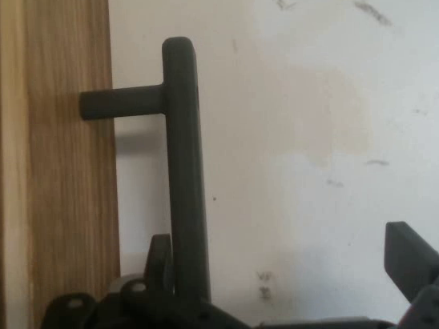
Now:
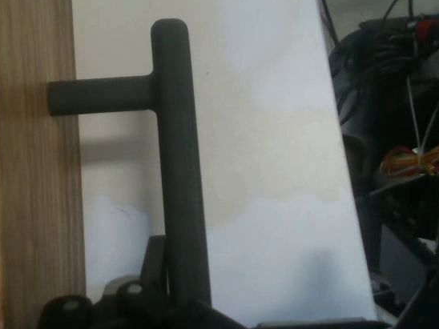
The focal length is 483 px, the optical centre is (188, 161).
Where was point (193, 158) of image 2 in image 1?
moved
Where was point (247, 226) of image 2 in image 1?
out of view
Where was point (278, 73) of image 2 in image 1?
out of view
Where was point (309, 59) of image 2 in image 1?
out of view
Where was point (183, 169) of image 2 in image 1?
moved
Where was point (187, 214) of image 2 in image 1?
moved
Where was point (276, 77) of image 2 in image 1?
out of view
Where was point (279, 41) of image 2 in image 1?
out of view
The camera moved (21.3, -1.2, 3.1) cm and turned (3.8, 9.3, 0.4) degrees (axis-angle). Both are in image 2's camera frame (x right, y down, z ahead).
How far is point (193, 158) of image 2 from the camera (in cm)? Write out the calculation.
In image 1: it moved, so can't triangulate
Estimated depth ≈ 16.4 cm
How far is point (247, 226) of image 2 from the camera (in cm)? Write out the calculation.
In image 1: out of view, so can't triangulate
Estimated depth ≈ 24.5 cm
